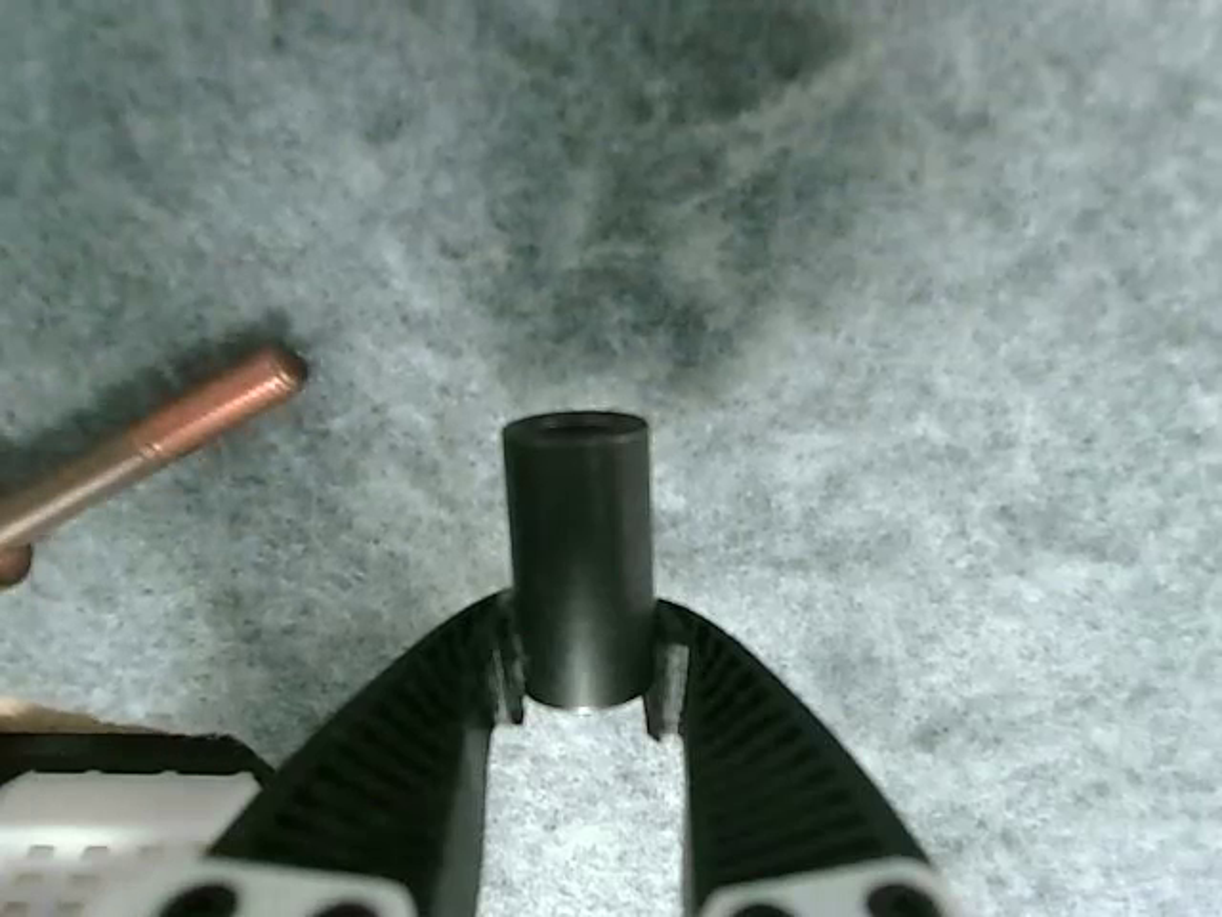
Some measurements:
The sleeve measures 1.9 cm across.
The estimated depth of the sleeve from the camera is 10.9 cm.
The overall length of the sleeve works out to 4.0 cm.
